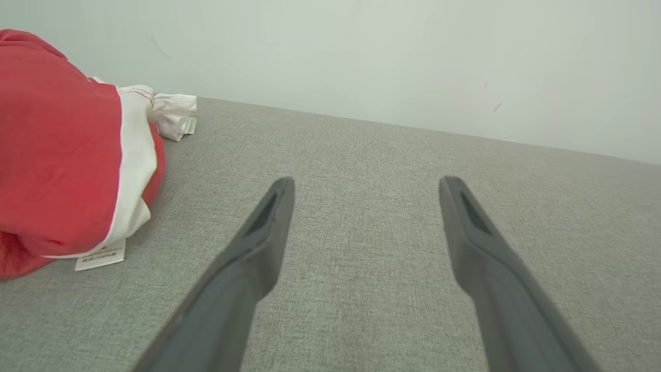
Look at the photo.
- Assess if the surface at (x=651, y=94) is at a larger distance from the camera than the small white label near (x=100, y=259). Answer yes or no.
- yes
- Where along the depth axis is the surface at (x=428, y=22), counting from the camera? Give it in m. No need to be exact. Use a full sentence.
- The z-distance from the camera to the surface at (x=428, y=22) is 0.54 meters.
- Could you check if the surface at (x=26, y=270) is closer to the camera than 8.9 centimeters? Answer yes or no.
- no
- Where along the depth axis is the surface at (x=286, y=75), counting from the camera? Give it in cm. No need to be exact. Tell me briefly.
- The surface at (x=286, y=75) is at a depth of 60 centimeters.
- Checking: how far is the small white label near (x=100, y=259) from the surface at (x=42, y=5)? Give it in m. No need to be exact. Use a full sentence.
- The surface at (x=42, y=5) lies at a distance from the small white label near (x=100, y=259) of about 0.58 meters.
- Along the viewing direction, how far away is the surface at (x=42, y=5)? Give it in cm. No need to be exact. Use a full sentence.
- The range from the camera to the surface at (x=42, y=5) is 58 centimeters.
